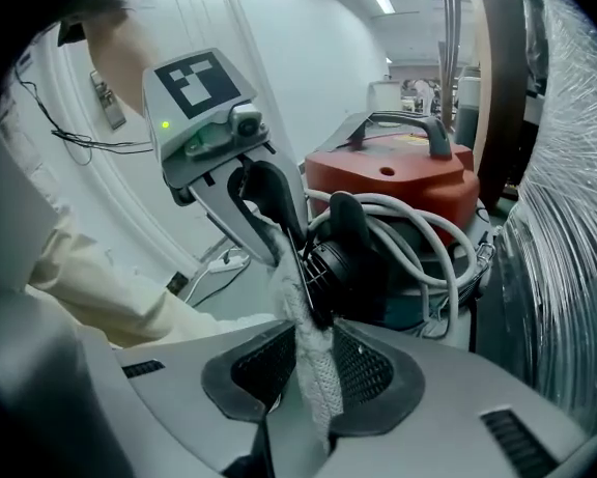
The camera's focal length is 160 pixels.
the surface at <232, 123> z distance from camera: 11.1 cm
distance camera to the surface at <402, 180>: 9.9 cm
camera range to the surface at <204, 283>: 73.3 cm
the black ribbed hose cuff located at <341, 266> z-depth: 11.6 cm
